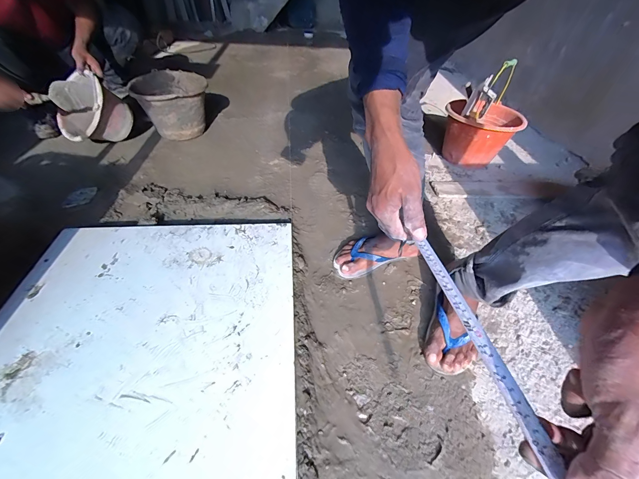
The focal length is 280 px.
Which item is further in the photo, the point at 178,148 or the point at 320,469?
the point at 178,148

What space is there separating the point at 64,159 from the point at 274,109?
883mm

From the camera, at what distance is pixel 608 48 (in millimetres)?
1062

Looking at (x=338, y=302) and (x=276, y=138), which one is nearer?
(x=338, y=302)

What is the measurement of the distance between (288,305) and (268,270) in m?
0.110

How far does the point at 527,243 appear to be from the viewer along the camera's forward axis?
16.30 inches

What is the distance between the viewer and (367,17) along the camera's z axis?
0.402m

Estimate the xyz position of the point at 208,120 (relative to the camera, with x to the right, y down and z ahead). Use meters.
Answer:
(-0.497, -0.531, 1.257)

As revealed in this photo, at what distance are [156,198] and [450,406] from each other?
0.937 meters

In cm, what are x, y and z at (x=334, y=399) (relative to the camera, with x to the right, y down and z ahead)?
(2.8, 30.1, 52.9)

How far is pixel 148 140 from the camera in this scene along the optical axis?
3.730ft

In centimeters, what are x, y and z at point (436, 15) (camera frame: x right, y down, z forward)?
(17.0, -32.6, 40.9)

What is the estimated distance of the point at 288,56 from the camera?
197.6 centimetres

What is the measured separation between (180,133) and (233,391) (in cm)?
101.2

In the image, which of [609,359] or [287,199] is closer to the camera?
[609,359]

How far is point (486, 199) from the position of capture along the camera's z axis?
986 mm

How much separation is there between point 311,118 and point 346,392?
47.90 inches

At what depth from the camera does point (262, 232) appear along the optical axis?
2.517 ft

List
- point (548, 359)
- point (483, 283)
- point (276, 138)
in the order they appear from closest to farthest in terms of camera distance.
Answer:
point (483, 283), point (548, 359), point (276, 138)

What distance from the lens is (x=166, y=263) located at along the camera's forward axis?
0.682 m

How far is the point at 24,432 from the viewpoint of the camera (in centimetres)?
44.1

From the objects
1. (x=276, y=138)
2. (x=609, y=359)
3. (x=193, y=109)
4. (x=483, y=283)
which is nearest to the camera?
(x=609, y=359)

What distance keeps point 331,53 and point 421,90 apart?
1821 mm
